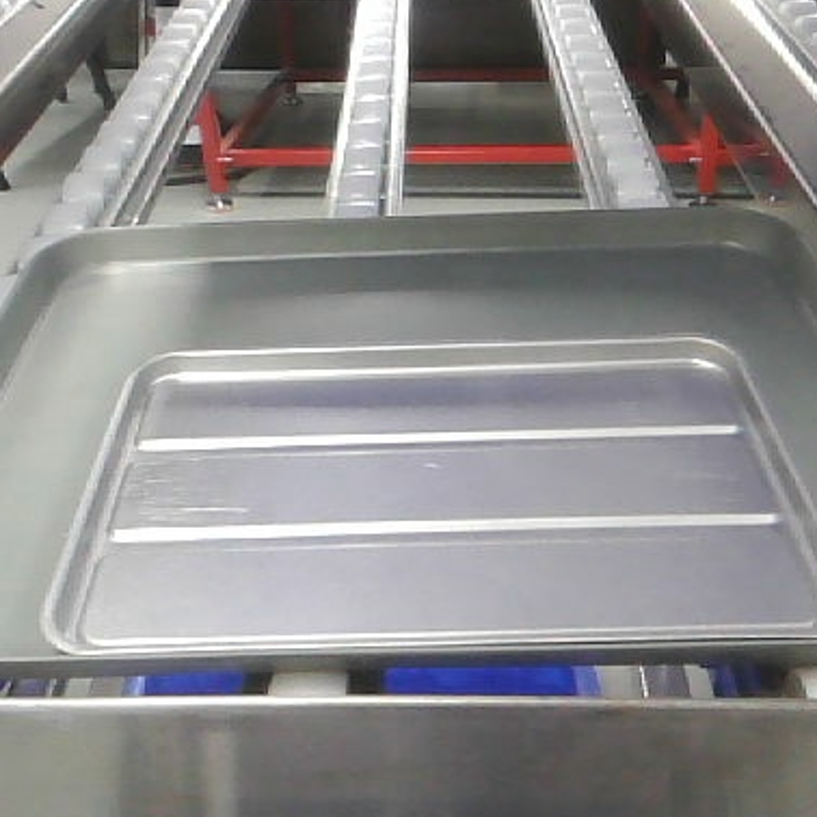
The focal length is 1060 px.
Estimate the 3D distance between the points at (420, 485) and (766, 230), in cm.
22.5
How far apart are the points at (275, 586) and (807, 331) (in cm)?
24.6
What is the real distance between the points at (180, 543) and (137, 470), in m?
0.041
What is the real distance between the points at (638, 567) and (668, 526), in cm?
2.3
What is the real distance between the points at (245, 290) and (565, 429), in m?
0.169
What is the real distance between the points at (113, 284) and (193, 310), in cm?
4.9
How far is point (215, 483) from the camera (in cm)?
36.4
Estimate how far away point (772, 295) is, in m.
0.463
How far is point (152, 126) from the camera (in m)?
0.663
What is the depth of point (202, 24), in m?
0.833
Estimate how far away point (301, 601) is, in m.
0.319
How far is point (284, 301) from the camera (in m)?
0.469
